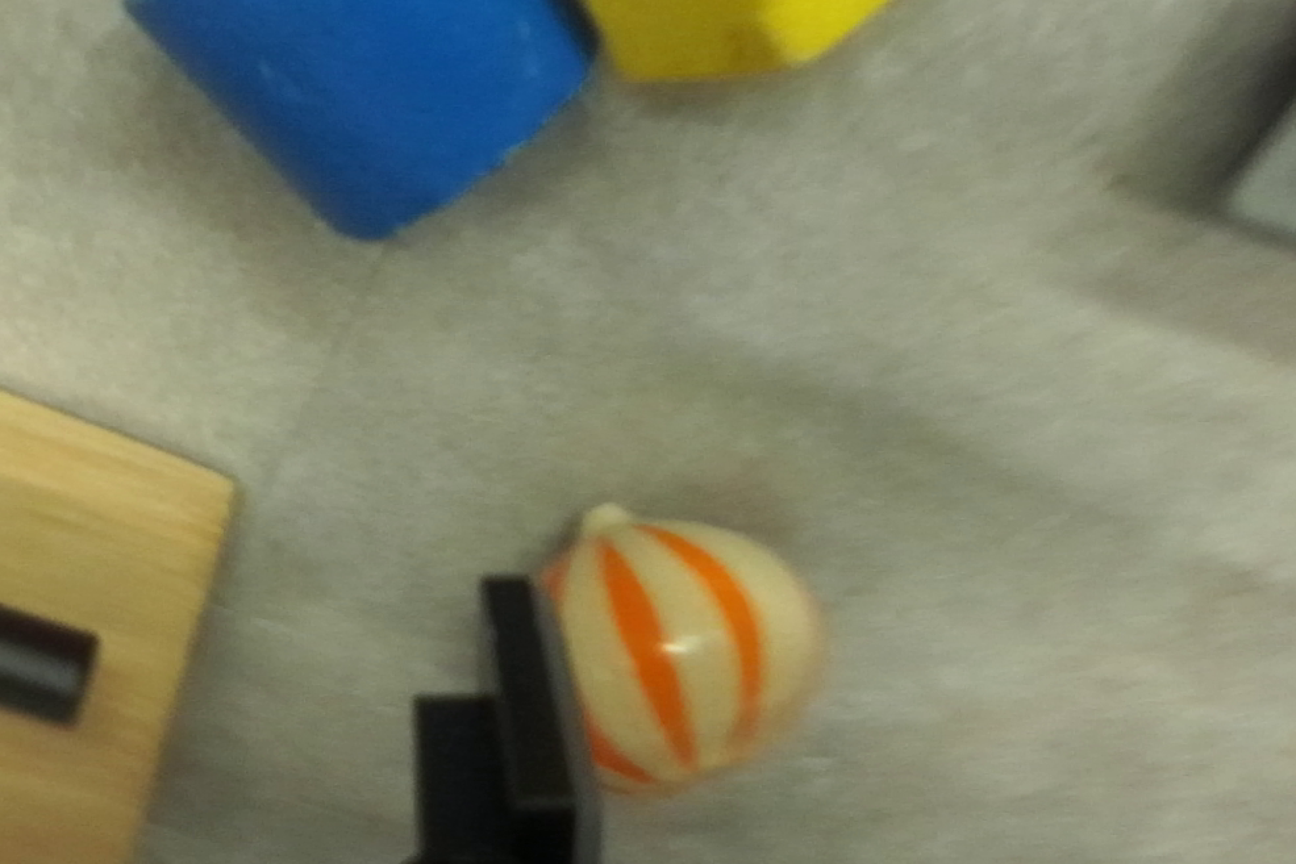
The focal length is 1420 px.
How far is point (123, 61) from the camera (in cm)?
19.8
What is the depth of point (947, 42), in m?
0.182
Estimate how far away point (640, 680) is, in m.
0.218
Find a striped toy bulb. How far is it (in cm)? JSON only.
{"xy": [686, 609], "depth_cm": 21.9}
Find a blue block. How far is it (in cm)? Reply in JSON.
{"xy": [353, 7], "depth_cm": 15.8}
